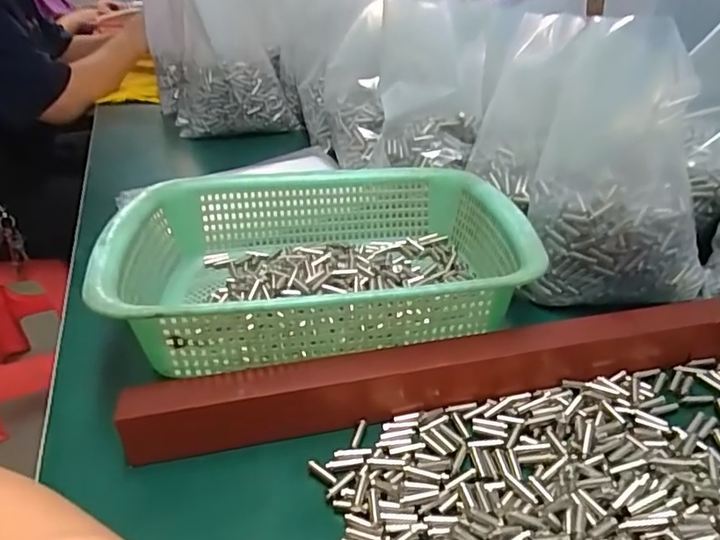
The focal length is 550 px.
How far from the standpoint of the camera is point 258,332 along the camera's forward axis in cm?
34.6

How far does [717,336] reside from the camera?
361 mm

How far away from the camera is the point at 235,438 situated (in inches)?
12.99

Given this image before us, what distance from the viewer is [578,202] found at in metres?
0.386

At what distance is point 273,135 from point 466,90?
42.0 cm

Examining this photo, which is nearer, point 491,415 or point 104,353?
point 491,415

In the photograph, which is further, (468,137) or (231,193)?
(468,137)

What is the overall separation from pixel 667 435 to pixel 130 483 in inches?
12.31

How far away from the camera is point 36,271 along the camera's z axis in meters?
1.228

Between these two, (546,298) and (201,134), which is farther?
(201,134)

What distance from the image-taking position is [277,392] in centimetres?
32.2

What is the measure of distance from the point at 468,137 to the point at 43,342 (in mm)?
1600

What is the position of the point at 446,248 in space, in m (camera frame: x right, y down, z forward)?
(0.082, -0.021, 0.518)

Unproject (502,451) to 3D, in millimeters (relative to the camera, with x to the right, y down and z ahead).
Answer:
(82, 105, 312)

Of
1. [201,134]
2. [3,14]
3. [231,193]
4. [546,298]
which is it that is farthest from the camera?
[3,14]

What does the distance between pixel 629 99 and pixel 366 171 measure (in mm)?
233

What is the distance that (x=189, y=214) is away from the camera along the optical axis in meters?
0.500

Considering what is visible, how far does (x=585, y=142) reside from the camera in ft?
1.442

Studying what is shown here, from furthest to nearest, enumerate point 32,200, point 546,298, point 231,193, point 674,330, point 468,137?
point 32,200
point 468,137
point 231,193
point 546,298
point 674,330

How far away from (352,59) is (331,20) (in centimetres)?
12.3

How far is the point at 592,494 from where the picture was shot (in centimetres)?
27.6

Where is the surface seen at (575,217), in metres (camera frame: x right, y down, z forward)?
(0.157, -0.038, 0.388)

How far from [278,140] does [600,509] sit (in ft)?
2.452
